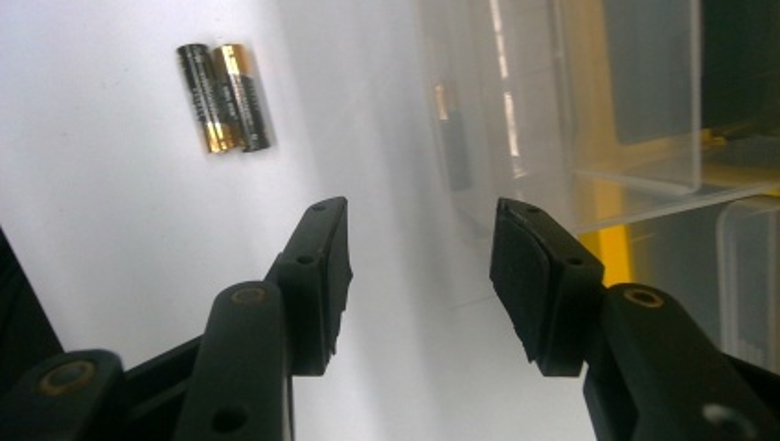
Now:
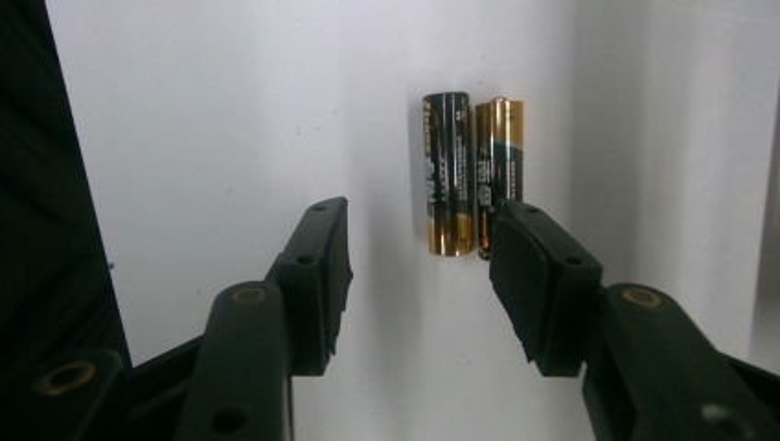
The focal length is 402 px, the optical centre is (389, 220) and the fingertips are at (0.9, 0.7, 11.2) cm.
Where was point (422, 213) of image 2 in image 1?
[196, 129]
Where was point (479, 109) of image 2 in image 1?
[215, 53]
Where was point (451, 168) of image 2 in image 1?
[203, 94]
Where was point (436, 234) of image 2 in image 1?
[207, 140]
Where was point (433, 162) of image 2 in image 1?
[191, 92]
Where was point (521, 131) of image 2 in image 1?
[246, 64]
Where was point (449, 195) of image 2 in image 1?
[208, 112]
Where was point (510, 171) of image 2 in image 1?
[238, 90]
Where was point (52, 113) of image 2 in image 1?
out of view
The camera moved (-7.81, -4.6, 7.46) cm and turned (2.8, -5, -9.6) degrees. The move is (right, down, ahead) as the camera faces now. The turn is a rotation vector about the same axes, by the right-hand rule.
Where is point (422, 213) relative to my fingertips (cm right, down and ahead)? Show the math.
Match in image 1: (196, 129)
Lens distortion: small
Corrected for the turn = (196, 129) rotated by (-2.8, 5, 9.6) degrees = (254, 126)
Disparity in x = 254 - 422 = -168 px
Pixels from centre = 254 - 389 = -135 px
Depth = (focal length · move right - pixels from centre · move ahead) / disparity = (402 · (-7.81) - (-135) · 7.46) / (-168) = (-3139.62 - (-1007.1)) / (-168) = -2132.52 / (-168) = 12.7 cm
Right of the camera = (x - centre x) · depth / focal length = (422 - 389) · 12.7 / 402 = 1.0 cm
Down from the camera = (y - centre y) · depth / focal length = (213 - 220) · 12.7 / 402 = -0.2 cm
Offset = (right, down, depth) - fingertips = (1.0, -0.2, 12.7) - (0.9, 0.7, 11.2) = (0.1, -0.9, 1.5) cm
If I closed now, would that point be between the fingertips? no
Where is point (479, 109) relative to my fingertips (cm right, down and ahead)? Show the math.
Match in image 1: (215, 53)
Lens distortion: small
Corrected for the turn = (215, 53) rotated by (-2.8, 5, 9.6) degrees = (285, 58)
Disparity in x = 285 - 479 = -194 px
Pixels from centre = 285 - 389 = -104 px
Depth = (focal length · move right - pixels from centre · move ahead) / disparity = (402 · (-7.81) - (-104) · 7.46) / (-194) = (-3139.62 - (-775.84)) / (-194) = -2363.78 / (-194) = 12.2 cm
Right of the camera = (x - centre x) · depth / focal length = (479 - 389) · 12.2 / 402 = 2.7 cm
Down from the camera = (y - centre y) · depth / focal length = (109 - 220) · 12.2 / 402 = -3.4 cm
Offset = (right, down, depth) - fingertips = (2.7, -3.4, 12.2) - (0.9, 0.7, 11.2) = (1.8, -4.1, 1.0) cm
If I closed now, would that point be between the fingertips? no
